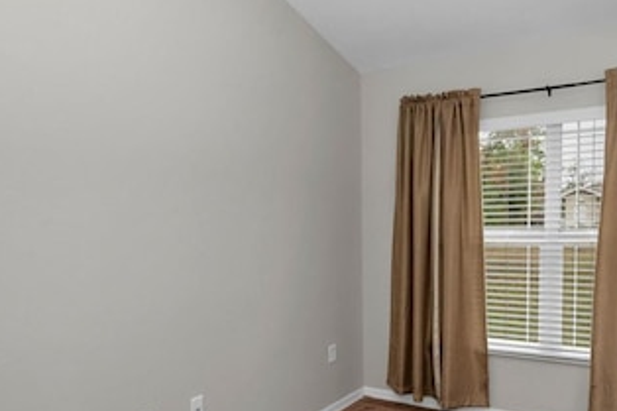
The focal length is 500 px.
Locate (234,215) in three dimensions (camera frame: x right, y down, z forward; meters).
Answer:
(-0.37, 0.06, 2.62)

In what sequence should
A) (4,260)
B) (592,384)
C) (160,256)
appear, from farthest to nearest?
(592,384)
(160,256)
(4,260)

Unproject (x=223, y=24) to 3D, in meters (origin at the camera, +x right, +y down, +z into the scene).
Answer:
(-0.42, -0.91, 2.59)

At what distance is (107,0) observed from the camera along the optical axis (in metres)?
2.08

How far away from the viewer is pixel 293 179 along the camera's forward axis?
302 cm

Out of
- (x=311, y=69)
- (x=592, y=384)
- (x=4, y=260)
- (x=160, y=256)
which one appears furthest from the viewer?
(x=311, y=69)

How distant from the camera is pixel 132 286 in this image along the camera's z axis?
7.00 ft

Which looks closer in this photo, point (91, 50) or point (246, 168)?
point (91, 50)

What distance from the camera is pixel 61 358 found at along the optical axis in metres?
1.90

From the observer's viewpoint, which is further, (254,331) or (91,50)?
(254,331)

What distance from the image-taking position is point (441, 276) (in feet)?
10.6

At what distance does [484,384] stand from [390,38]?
2.32 m

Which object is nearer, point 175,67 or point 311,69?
point 175,67

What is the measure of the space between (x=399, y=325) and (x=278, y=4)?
2.20 m

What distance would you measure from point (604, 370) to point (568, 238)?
0.78m

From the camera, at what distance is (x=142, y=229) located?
2.18m

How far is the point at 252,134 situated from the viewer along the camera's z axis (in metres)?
2.74

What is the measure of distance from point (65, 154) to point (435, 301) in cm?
232

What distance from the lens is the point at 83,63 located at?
1.99 meters

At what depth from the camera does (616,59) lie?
274cm

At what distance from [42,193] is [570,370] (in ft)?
9.56

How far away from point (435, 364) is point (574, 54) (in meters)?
2.13

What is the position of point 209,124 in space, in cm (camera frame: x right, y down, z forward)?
(-47, -39, 249)
